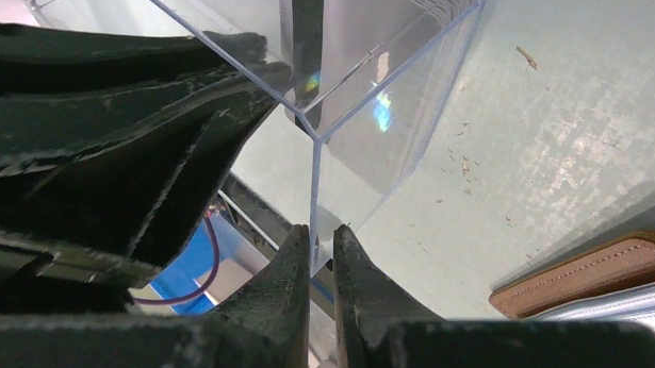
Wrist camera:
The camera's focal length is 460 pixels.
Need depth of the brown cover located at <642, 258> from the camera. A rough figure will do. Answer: 12 centimetres, roughly.
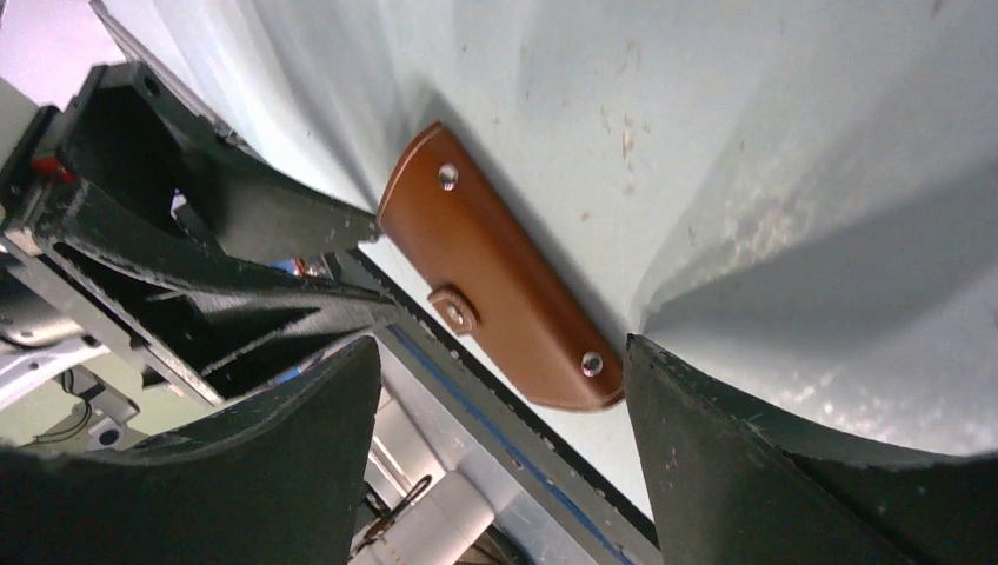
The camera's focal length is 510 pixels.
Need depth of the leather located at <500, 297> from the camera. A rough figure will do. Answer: 17 centimetres, roughly.
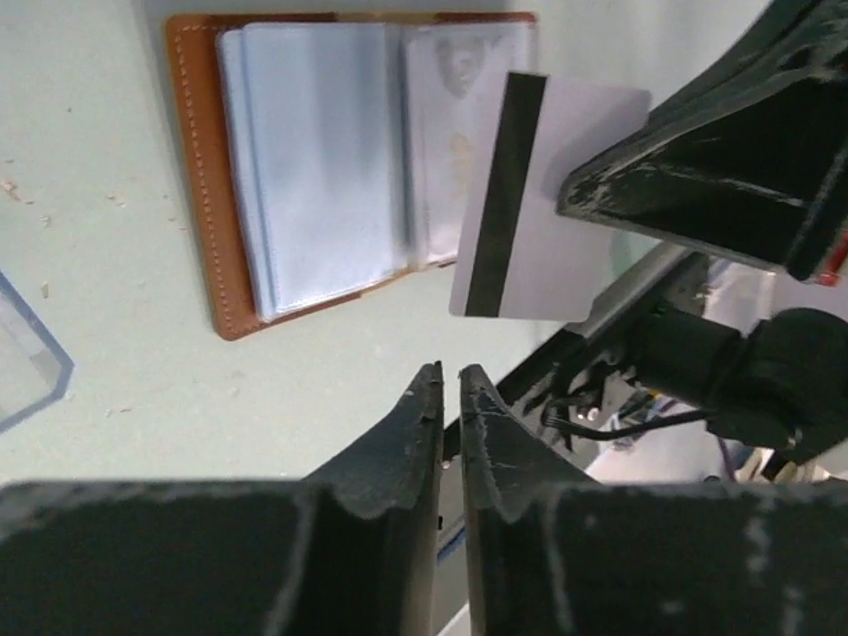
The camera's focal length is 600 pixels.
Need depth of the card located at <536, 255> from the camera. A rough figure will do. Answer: 21 centimetres, roughly.
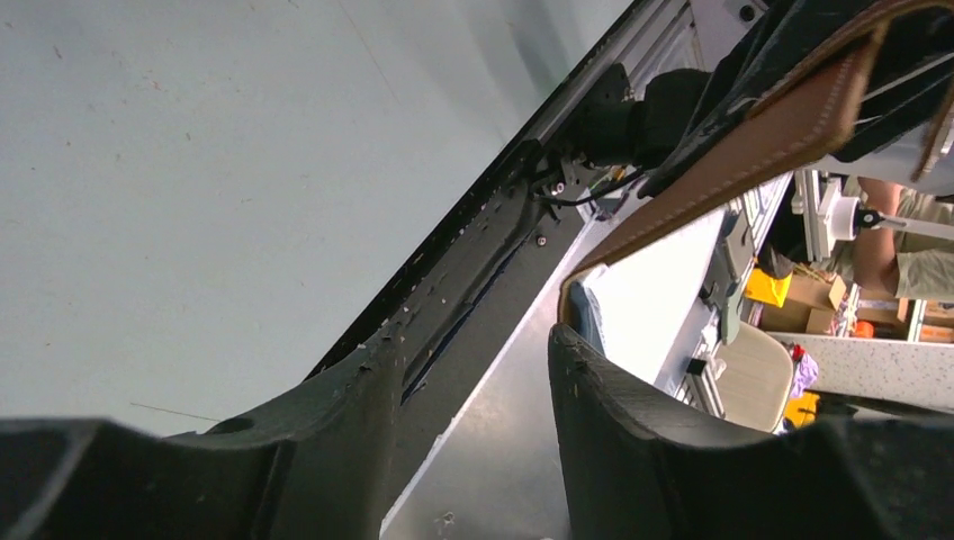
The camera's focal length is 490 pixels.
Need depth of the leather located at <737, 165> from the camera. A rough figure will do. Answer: 10 centimetres, roughly.
